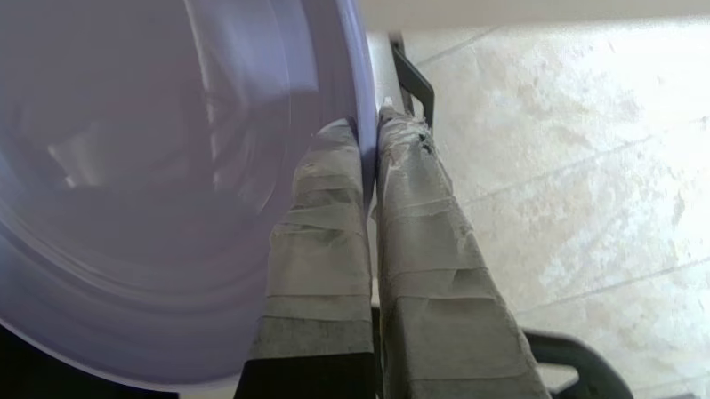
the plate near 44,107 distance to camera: 196 mm.
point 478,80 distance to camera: 1100 mm.
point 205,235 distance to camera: 197 mm.
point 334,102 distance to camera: 155 mm.
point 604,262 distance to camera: 1281 mm.
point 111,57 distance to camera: 185 mm.
